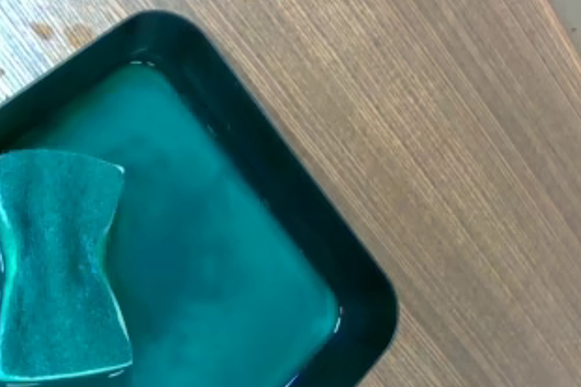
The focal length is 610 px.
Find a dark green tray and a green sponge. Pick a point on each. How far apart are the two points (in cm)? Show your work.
Dark green tray: pixel (155, 38), depth: about 27.2 cm
Green sponge: pixel (53, 187), depth: about 23.9 cm
Difference in the image plane: about 7.9 cm
Depth difference = 27.2 - 23.9 = 3.3 cm
Total distance = sqrt(difference in the image plane^2 + depth difference^2) = sqrt(7.9^2 + 3.3^2) = 8.6 cm
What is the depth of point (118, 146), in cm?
28.1
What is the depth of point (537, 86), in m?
0.41
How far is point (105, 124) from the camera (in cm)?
28.0
